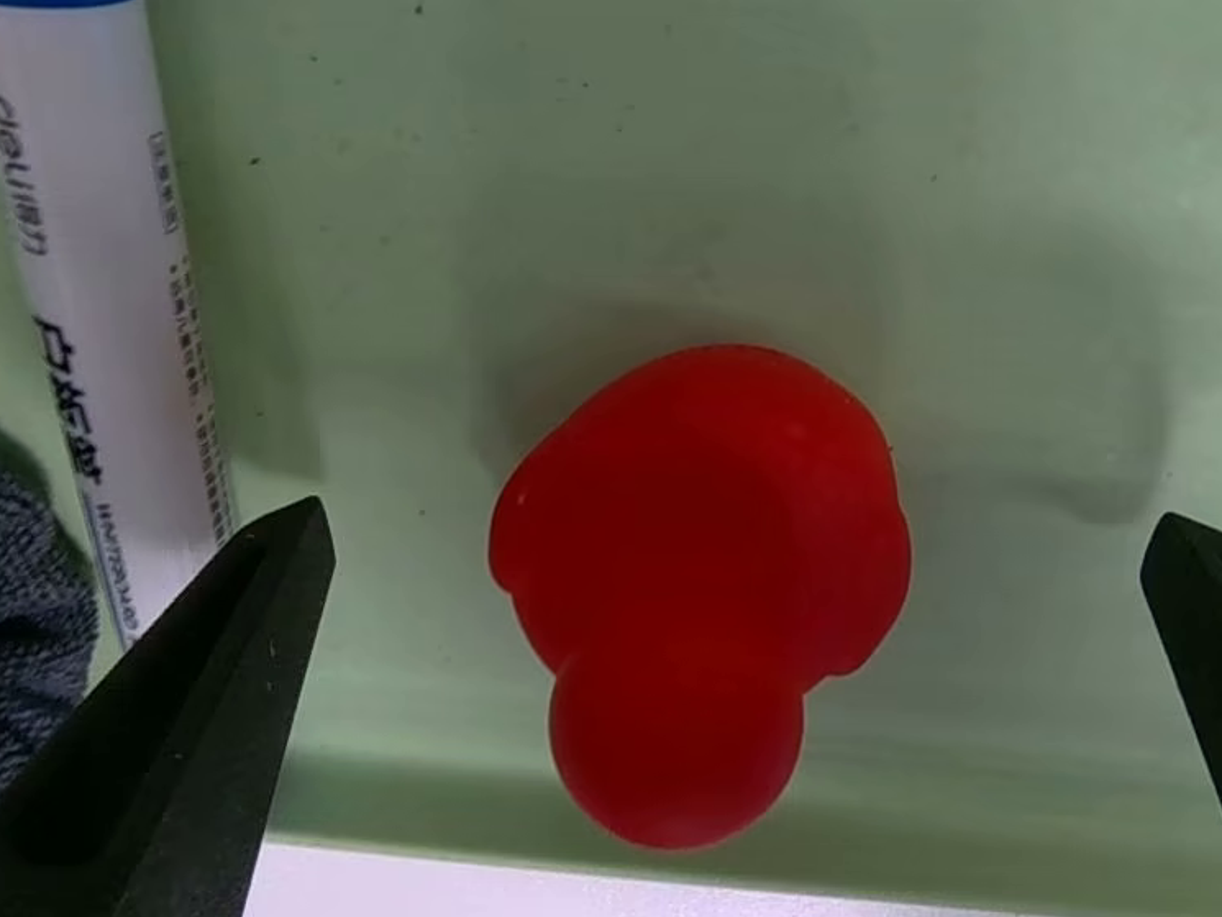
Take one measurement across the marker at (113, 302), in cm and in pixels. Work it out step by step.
Physical span ≈ 1.6 cm
Edge pixels: (35, 322), (192, 283)
Apparent span = sqrt((192 - 35)^2 + (322 - 283)^2) = 162 px
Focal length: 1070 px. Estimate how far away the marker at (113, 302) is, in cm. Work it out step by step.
Depth = focal length * physical span / apparent span = 1070 * 1.6 / 162 = 10.6 cm
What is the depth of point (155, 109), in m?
0.101
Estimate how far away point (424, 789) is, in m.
0.162
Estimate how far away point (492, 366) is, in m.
0.124
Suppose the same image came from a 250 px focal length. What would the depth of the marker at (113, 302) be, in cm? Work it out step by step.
Depth = focal length * physical span / apparent span = 250 * 1.6 / 162 = 2.5 cm
